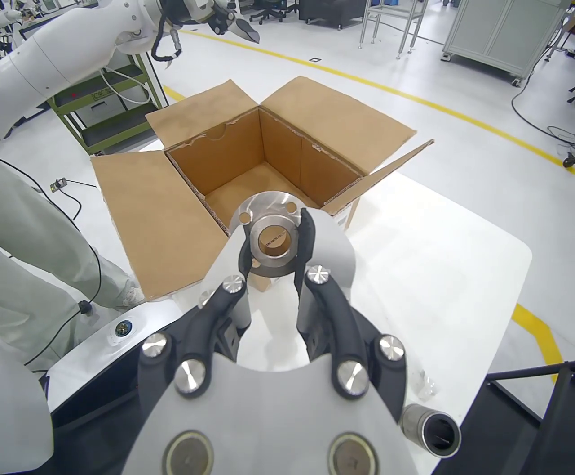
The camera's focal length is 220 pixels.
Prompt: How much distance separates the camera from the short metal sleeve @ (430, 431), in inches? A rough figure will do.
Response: About 10 inches from the camera.

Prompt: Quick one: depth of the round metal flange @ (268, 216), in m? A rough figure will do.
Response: Looks like 0.13 meters.

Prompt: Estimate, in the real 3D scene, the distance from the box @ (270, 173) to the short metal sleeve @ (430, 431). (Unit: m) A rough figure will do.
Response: They're about 0.56 meters apart.

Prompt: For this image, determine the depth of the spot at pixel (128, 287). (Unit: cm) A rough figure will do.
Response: About 101 centimeters.

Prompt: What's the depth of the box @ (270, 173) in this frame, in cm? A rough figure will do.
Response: 57 centimeters from the camera.

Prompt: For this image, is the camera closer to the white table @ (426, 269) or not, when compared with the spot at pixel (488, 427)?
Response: Yes

